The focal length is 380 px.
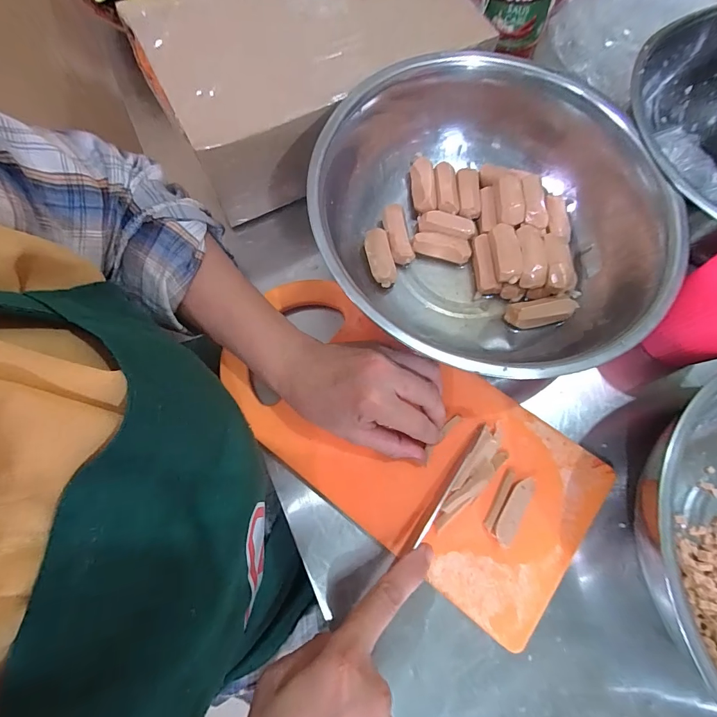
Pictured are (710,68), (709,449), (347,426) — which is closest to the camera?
(347,426)

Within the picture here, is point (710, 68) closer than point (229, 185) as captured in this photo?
No

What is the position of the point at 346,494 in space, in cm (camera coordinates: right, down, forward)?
(-0.9, 9.8, 27.8)

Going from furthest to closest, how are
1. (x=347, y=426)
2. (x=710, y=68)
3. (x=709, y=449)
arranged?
1. (x=710, y=68)
2. (x=709, y=449)
3. (x=347, y=426)

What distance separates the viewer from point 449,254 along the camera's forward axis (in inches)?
12.87

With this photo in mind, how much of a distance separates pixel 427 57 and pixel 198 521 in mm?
358

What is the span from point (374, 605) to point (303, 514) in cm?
9.6

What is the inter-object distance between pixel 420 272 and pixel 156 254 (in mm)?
205

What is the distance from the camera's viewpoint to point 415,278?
33.2 centimetres

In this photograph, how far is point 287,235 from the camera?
364 millimetres

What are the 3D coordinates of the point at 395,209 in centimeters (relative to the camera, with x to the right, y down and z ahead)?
(3.2, -12.7, 32.8)

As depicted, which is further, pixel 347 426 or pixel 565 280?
pixel 565 280

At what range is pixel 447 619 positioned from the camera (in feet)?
0.86

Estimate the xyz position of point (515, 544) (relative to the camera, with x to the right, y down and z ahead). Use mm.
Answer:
(109, 129, 265)

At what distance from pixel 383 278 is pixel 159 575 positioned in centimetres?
24.3

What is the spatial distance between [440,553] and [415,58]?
368 mm

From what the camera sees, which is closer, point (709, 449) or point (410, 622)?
point (410, 622)

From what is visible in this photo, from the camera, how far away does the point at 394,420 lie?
0.24m

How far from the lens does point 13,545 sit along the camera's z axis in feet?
0.47

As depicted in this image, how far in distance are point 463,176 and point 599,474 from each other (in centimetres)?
26.9

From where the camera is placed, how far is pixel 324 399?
0.25 m

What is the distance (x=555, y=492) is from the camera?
10.88 inches

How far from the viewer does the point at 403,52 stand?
298 millimetres
